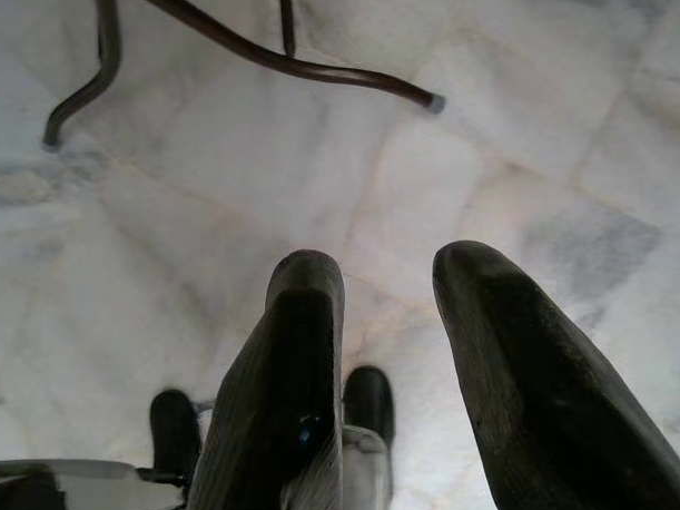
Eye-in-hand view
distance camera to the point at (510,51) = 26.5 in
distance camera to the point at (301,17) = 28.5 in
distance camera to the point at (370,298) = 25.9 in
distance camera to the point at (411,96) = 24.7 in
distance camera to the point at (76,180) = 29.5 in
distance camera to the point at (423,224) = 26.0 in
